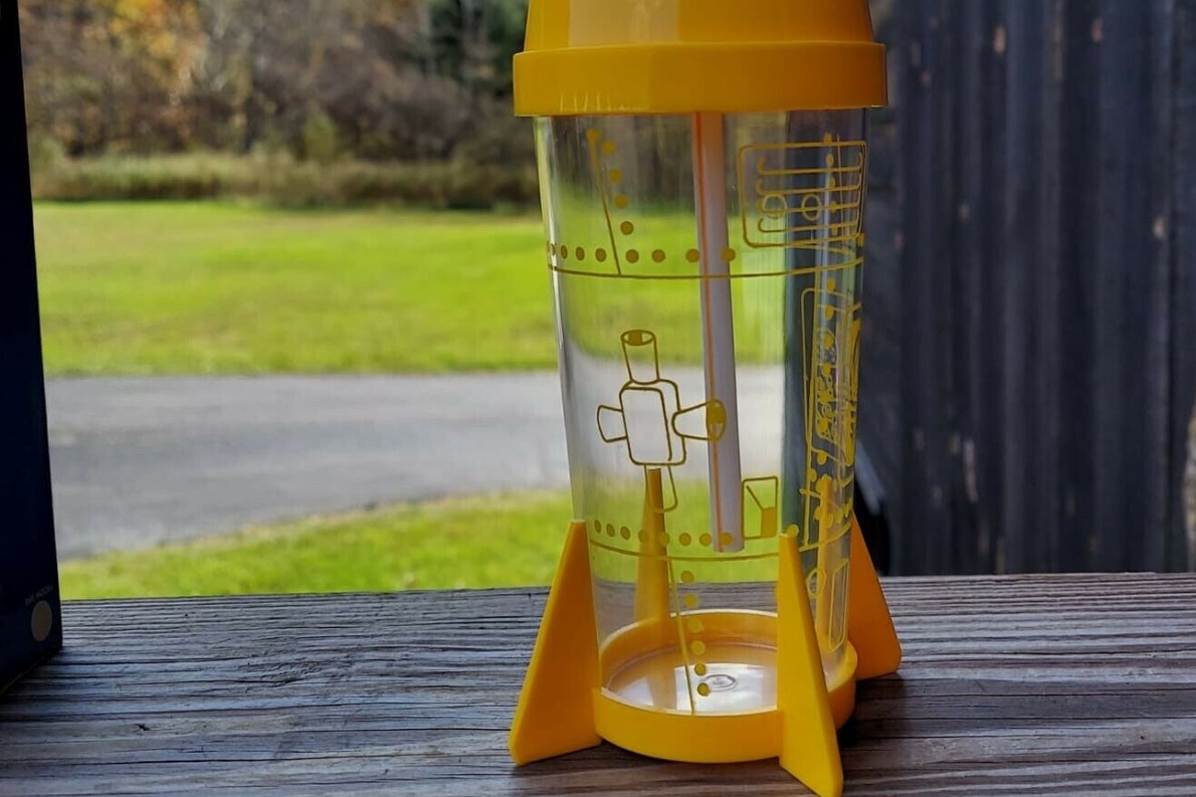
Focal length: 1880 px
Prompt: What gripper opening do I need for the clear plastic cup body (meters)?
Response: In reality, the clear plastic cup body is 0.071 metres wide.

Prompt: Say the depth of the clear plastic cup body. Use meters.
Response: The z-distance from the camera to the clear plastic cup body is 0.453 metres.

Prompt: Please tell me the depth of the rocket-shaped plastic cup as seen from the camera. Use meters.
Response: The camera's distance to the rocket-shaped plastic cup comes out to 0.448 metres.

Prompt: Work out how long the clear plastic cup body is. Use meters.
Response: The longest measurement of the clear plastic cup body is around 0.146 metres.

